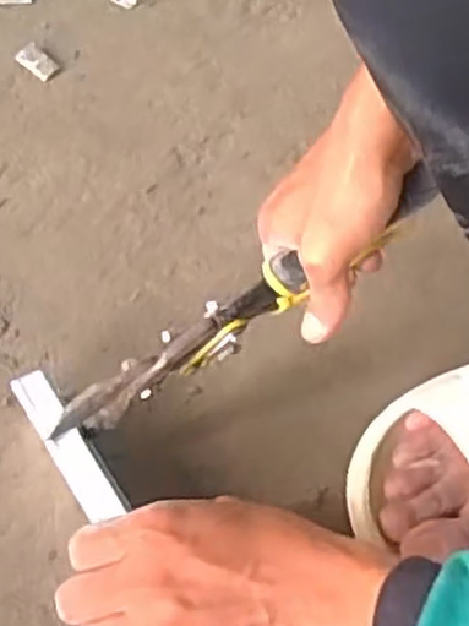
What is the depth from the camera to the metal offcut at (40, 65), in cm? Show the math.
Edges: (21, 49), (56, 76)
Physical span parallel to the image plane: about 3.6 cm
Apparent span = sqrt((56 - 21)^2 + (76 - 49)^2) = 44 px
Focal length: about 870 px
Depth = focal length * physical span / apparent span = 870 * 3.6 / 44 = 71.2 cm
